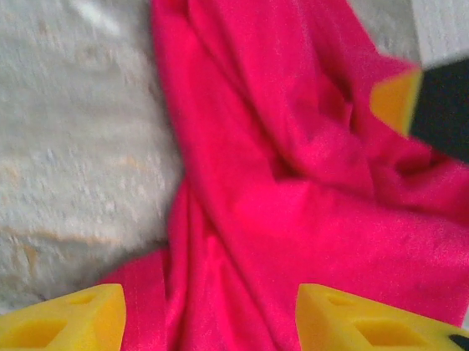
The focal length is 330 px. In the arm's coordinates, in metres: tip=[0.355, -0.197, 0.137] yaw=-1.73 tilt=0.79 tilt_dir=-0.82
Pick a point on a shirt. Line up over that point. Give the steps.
Shirt: pixel (286, 195)
Where the gripper would land: (104, 265)
Offset right in the picture ≈ 0.115 m
Offset up in the picture ≈ 0.044 m
Picture right, in the arm's axes = (cos(yaw), sin(yaw)) = (cos(-1.73), sin(-1.73)) = (-0.159, -0.987)
Picture up, in the arm's axes = (-sin(yaw), cos(yaw)) = (0.987, -0.159)
Move = offset right × picture right + offset up × picture up = 0.115 × (-0.159, -0.987) + 0.044 × (0.987, -0.159) = (0.025, -0.121) m
New position = tip + move = (0.355, -0.197) + (0.025, -0.121) = (0.380, -0.318) m
Length of the move = √(0.025² + (-0.121)²) = 0.124 m
Lined up already (within 0.02 m)? 0.124 ≥ 0.02, so no
